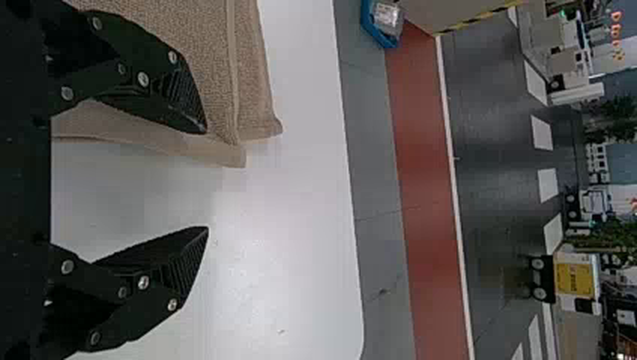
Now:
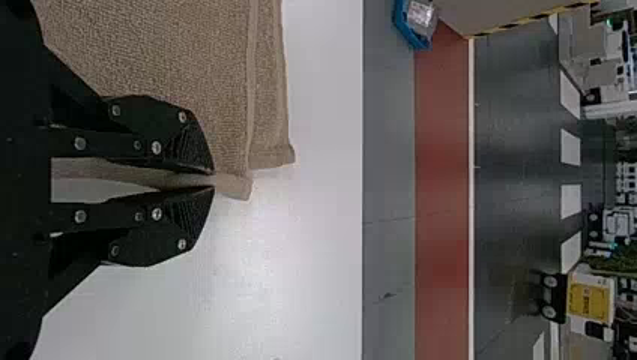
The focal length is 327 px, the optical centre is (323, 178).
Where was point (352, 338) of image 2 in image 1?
[352, 307]
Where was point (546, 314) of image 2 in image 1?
[537, 296]
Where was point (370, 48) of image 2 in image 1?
[341, 50]
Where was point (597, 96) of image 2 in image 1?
[560, 83]
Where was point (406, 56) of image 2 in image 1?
[377, 56]
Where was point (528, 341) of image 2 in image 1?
[522, 323]
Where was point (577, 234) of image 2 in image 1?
[557, 216]
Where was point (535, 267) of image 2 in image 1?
[521, 251]
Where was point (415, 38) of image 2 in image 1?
[384, 38]
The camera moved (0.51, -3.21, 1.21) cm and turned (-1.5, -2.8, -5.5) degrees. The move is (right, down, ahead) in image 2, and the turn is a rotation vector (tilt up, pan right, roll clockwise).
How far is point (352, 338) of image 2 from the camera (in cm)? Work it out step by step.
Match in image 1: (352, 307)
Lens distortion: small
Without the rotation = (352, 307) rotated by (1.5, 2.8, 5.5) degrees = (356, 301)
Disparity in y = 301 − 338 = -37 px
Pixels from centre = 301 − 178 = 123 px
Depth = (focal length × move down − pixels from centre × move ahead) ÷ disparity = (327 × (-3.21) − 123 × 1.21) ÷ (-37) = (-1049.67 − 148.83) ÷ (-37) = -1198.5 ÷ (-37) = 32.4 cm
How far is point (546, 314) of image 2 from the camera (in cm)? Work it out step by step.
Match in image 1: (537, 296)
Lens distortion: small
Without the rotation = (537, 296) rotated by (1.5, 2.8, 5.5) degrees = (546, 311)
Disparity in y = 311 − 314 = -3 px, too small to triangulate
Depth ≈ 414.9 cm
